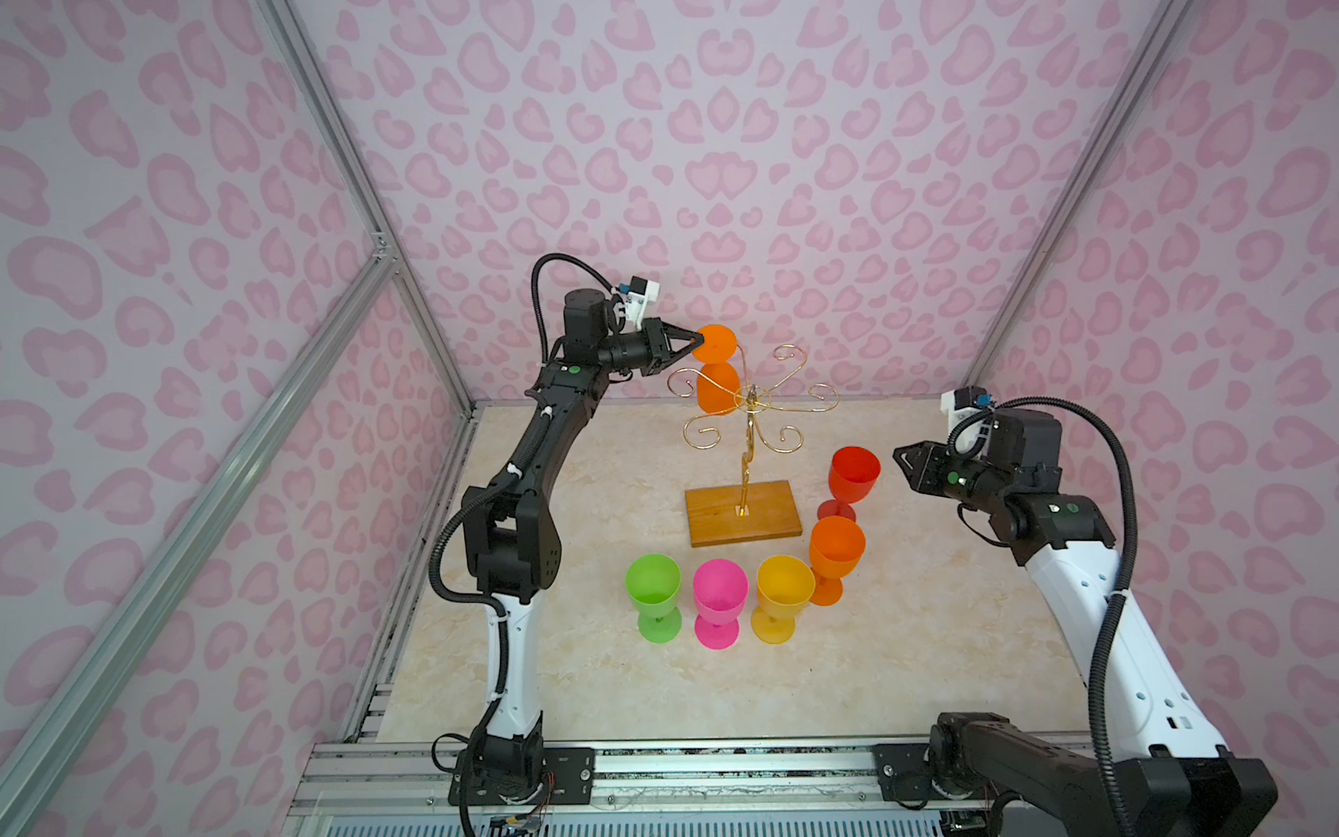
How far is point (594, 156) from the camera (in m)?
0.859
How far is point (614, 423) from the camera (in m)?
1.200
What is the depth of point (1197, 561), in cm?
71.8
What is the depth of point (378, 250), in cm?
91.3
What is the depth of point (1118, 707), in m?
0.416
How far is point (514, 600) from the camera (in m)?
0.601
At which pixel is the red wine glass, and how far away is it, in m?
(853, 473), 0.905 m
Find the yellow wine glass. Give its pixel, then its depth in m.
(786, 584), 0.804 m
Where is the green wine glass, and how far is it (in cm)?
(653, 582), 82.9 cm
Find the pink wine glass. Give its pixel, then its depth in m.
(722, 585), 0.821 m
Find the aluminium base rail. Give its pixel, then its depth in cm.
(364, 787), 75.1 cm
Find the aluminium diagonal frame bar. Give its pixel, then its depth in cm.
(266, 423), 66.3 cm
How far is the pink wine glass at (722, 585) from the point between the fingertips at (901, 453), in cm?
33.9
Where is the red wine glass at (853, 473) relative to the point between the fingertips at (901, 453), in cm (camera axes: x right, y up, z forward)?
-2.7, -3.7, 13.5
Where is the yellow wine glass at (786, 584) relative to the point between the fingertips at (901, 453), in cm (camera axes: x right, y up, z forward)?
-16.4, -20.3, 3.4
